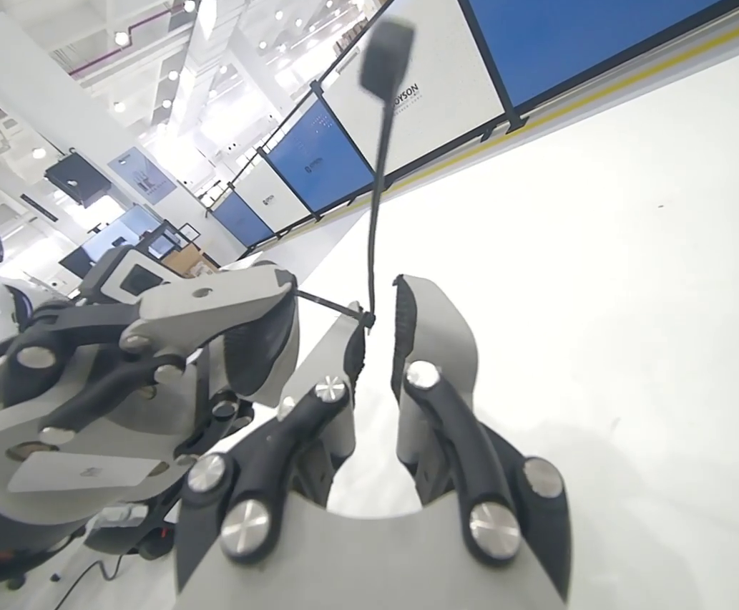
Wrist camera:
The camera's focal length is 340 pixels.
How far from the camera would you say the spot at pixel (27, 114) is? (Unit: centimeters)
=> The spot at pixel (27, 114) has a depth from the camera of 413.2cm.
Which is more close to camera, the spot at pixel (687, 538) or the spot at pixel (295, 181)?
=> Looking at the spot at pixel (687, 538) and the spot at pixel (295, 181), the camera sits closer to the spot at pixel (687, 538).
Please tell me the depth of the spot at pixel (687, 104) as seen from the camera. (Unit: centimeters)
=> Relative to the camera, the spot at pixel (687, 104) sits at a depth of 28.5cm.
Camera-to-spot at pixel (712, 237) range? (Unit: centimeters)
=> The z-distance from the camera to the spot at pixel (712, 237) is 19.3cm.
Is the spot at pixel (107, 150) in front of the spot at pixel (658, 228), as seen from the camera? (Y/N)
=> N
